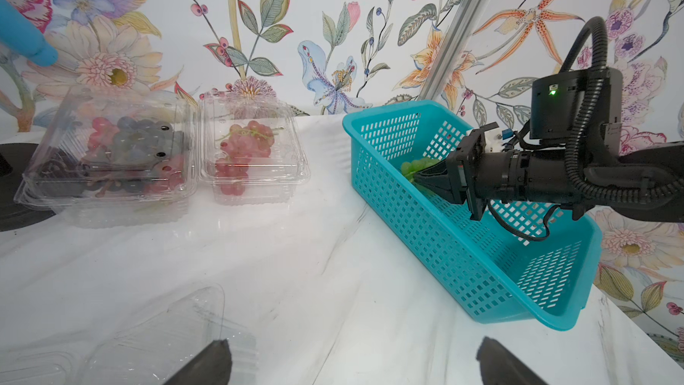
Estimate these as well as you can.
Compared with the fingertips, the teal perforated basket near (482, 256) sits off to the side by 13cm right.
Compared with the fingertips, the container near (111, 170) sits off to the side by 23cm left.
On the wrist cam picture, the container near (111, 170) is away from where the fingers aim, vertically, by 1cm up.
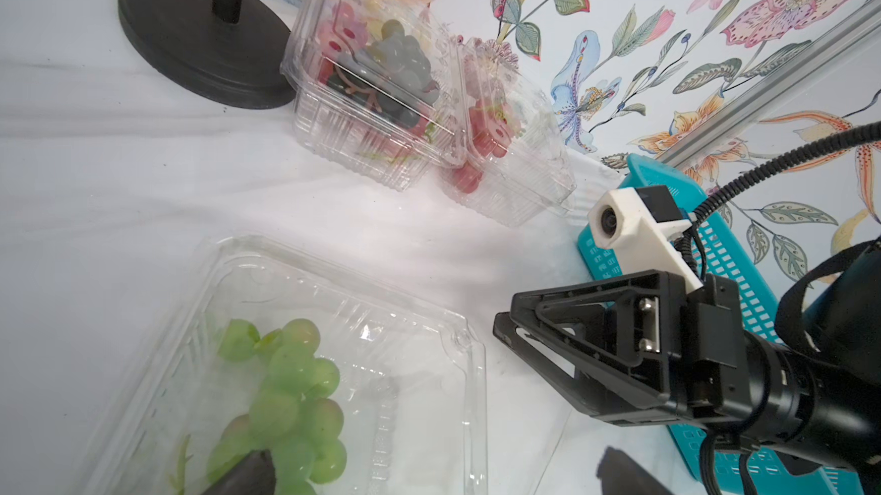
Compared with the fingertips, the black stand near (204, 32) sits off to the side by 15cm left.
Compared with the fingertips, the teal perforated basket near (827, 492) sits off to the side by 29cm right.
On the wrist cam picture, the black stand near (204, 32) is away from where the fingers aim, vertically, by 12cm up.
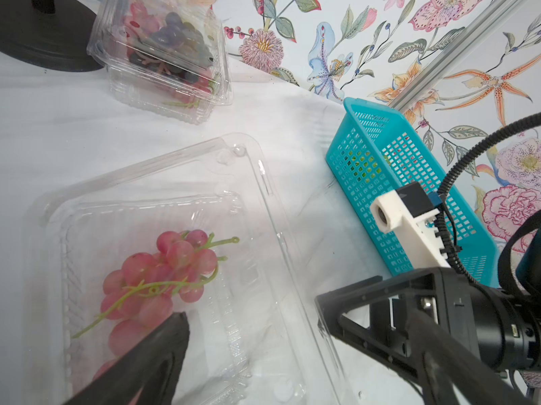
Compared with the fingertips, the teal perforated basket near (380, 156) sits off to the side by 12cm right.
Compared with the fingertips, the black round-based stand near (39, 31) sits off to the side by 25cm left.
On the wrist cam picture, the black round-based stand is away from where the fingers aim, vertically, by 12cm up.
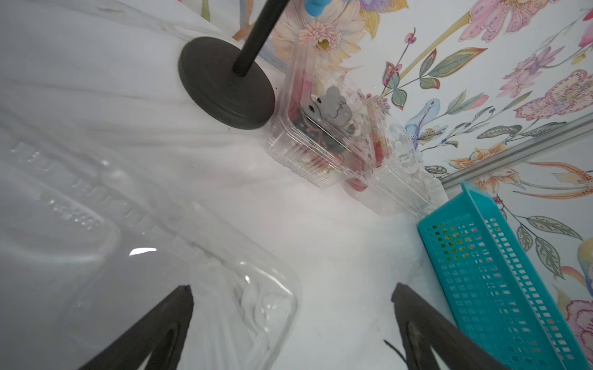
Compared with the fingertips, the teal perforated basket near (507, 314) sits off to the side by 29cm right.
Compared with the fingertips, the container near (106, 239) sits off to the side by 11cm left.
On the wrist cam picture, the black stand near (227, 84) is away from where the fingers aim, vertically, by 7cm up.
